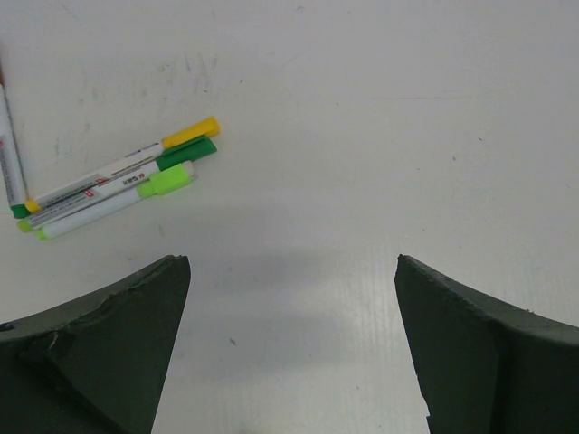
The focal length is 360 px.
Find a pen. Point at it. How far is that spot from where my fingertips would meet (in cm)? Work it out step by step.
Where the fingertips would meet: pixel (290, 263), depth ≈ 14.9 cm
Pen: pixel (177, 176), depth ≈ 24.2 cm
Ahead = object depth − fingertip depth = 24.2 − 14.9 = 9.3 cm
Right of the fingertips ≈ -7.7 cm
Down from the fingertips ≈ -4.8 cm
Distance = √(ahead² + right² + down²) = √(9.3² + (-7.7)² + (-4.8)²) = 13.0 cm
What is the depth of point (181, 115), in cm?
26.0
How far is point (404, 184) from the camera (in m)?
0.26
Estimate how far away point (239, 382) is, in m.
0.23
